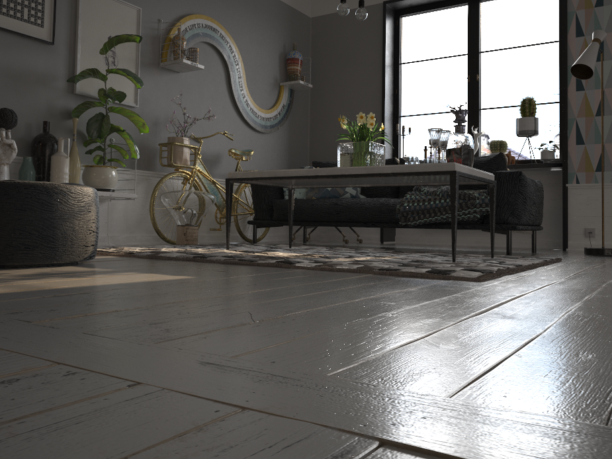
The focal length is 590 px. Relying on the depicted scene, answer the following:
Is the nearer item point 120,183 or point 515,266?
point 515,266

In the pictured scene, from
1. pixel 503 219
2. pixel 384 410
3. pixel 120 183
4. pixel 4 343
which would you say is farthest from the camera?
pixel 120 183

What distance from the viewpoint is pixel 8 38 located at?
368 centimetres

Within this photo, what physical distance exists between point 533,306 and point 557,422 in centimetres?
95

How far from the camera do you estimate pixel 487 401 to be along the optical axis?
2.19ft

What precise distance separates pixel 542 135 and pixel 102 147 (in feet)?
113

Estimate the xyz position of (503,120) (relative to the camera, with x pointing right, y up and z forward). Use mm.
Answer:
(12082, 6718, 35765)

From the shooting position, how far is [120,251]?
3.28 m

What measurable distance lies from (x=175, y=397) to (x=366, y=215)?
3875 millimetres

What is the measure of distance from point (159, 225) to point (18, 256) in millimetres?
2621

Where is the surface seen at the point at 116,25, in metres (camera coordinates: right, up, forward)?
(-1.45, 1.56, 4.37)

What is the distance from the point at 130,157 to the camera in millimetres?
4561

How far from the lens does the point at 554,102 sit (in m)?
5.56

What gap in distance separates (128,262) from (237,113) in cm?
322

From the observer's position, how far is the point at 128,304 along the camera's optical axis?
1352 mm

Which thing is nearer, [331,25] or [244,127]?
[244,127]

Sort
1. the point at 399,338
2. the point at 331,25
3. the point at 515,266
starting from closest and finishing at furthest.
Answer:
the point at 399,338 < the point at 515,266 < the point at 331,25

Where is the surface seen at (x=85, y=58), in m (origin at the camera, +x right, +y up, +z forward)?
(-1.60, 1.24, 4.15)

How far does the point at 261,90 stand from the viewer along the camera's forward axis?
598cm

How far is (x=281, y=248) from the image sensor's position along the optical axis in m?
4.19

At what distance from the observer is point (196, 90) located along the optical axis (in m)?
5.17

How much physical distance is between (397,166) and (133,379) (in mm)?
2438

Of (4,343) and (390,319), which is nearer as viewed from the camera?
(4,343)
